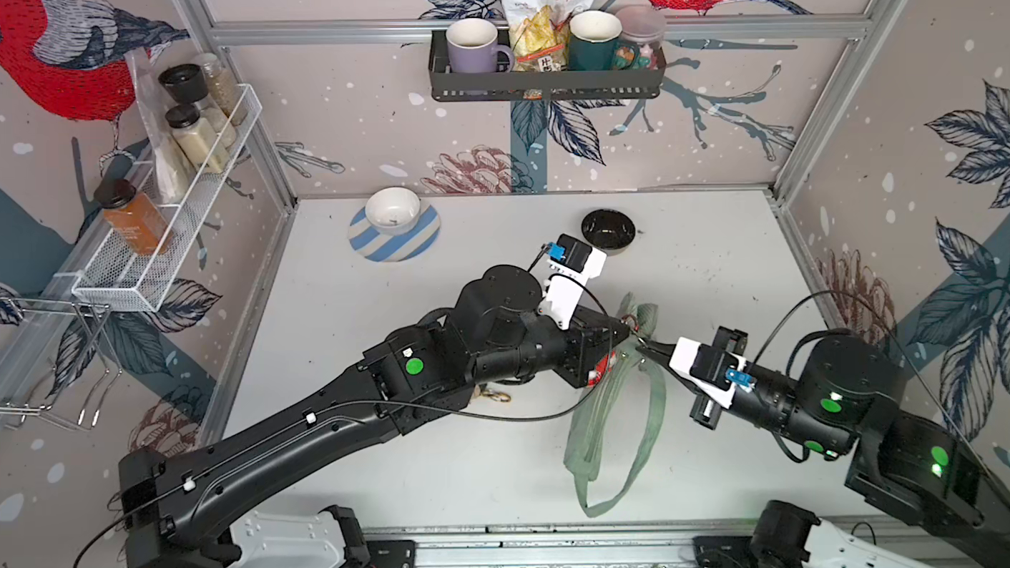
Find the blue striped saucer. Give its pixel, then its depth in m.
(373, 243), 1.140 m
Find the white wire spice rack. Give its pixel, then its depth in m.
(198, 156), 0.787 m
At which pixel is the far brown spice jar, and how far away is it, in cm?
(231, 96), 88.0 cm
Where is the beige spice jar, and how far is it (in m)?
(197, 138), 0.772 m
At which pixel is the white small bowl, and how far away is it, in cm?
(394, 209), 116.1 cm
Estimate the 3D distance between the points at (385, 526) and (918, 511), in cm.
67.5
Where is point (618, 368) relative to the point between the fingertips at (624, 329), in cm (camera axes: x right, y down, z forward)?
-0.2, 5.2, 2.8
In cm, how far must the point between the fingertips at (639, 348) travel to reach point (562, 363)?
9.9
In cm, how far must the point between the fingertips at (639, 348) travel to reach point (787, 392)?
14.9
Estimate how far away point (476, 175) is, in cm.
124.2
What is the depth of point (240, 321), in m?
1.076
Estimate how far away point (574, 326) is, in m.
0.523
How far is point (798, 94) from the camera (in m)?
1.117
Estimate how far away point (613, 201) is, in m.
1.221
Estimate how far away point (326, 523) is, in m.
0.627
